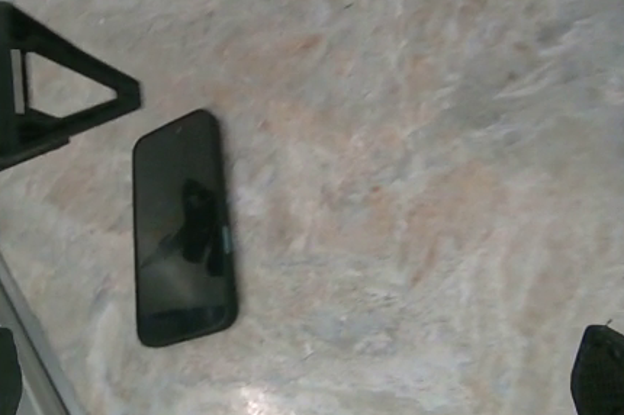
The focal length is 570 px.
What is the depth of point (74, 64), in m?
0.260
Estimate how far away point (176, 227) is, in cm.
37.1
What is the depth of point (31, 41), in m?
0.242
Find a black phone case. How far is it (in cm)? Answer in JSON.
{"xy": [230, 319], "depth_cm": 32.8}
